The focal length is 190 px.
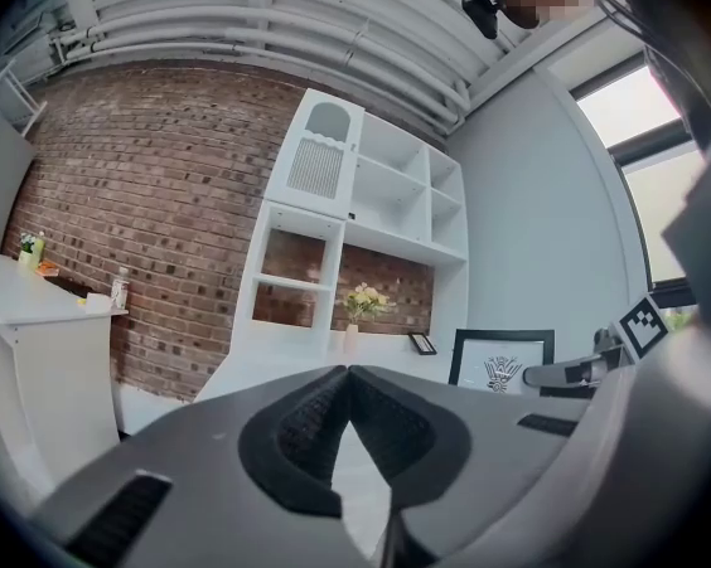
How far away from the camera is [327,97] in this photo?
63.8 centimetres

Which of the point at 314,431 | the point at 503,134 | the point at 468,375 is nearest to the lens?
the point at 314,431

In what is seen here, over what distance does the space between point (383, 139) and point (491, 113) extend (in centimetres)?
116.5

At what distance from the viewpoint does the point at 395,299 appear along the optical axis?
1.09m

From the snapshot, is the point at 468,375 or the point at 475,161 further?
the point at 475,161

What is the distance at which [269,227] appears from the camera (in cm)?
67.9

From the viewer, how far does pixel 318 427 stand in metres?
0.08

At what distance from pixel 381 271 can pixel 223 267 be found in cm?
80.0

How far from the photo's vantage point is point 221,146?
714mm

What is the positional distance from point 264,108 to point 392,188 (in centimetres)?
94.2

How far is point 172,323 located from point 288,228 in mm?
672

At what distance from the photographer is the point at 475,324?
3.790ft

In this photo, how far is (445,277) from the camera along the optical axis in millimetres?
1035

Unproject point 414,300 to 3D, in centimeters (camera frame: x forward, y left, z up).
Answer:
(115.4, -36.2, -10.4)

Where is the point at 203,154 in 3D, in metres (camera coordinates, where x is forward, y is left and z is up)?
(0.676, 0.781, 0.656)

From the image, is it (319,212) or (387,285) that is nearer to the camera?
(319,212)

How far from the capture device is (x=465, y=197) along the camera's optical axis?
131.4 centimetres

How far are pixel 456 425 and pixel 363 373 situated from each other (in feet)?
0.18

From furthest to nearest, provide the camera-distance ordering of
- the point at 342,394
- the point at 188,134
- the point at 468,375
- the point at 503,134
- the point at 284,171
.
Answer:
the point at 503,134
the point at 188,134
the point at 284,171
the point at 468,375
the point at 342,394

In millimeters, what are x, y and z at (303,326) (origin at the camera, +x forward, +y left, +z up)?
(869, 244, -204)

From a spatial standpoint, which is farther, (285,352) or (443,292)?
(443,292)

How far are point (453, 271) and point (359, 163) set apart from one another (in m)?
0.74

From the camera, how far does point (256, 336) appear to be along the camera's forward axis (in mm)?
695
